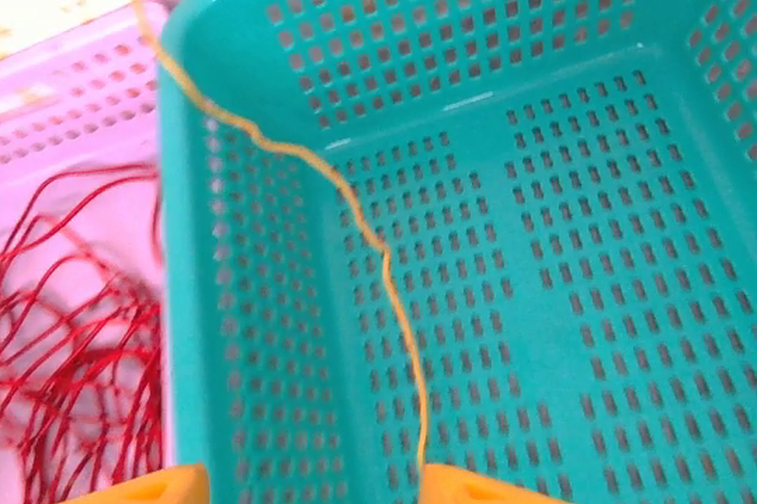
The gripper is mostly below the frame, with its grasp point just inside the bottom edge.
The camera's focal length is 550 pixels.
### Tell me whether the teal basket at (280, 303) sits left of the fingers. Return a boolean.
True

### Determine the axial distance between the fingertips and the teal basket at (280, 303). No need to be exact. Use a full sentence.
Looking down the gripper's axis, the fingertips are behind the teal basket at (280, 303) by 149 mm.

